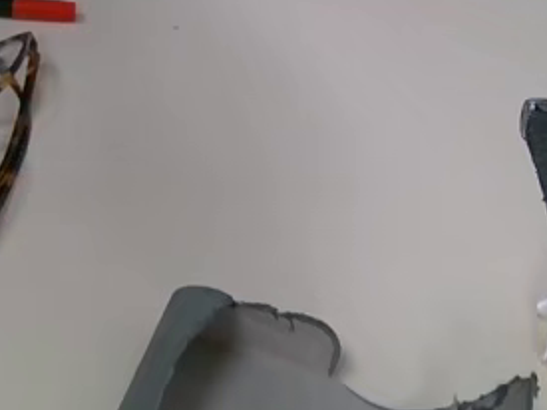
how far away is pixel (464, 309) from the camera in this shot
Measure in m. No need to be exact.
About 0.32 m
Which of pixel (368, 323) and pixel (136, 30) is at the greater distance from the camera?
Pixel (136, 30)
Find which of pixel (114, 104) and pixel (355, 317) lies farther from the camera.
Pixel (114, 104)
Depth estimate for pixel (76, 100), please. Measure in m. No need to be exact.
About 0.35 m
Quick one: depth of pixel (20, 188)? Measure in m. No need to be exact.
About 0.30 m
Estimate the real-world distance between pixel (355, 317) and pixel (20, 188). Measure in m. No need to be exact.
About 0.14 m
